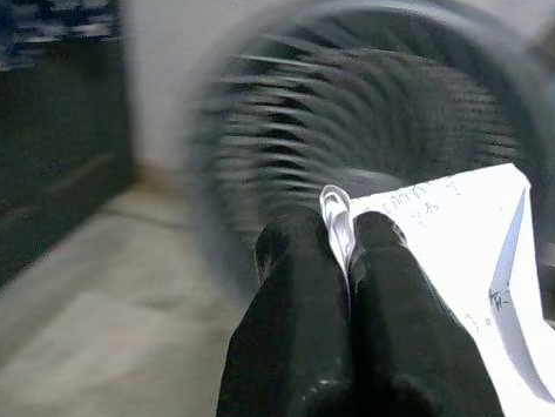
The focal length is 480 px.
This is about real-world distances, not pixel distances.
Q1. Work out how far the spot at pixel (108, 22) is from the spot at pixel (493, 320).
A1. 114 centimeters.

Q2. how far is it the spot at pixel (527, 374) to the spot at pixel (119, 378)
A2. 93 centimeters.

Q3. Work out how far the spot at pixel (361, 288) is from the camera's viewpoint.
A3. 7 centimeters.

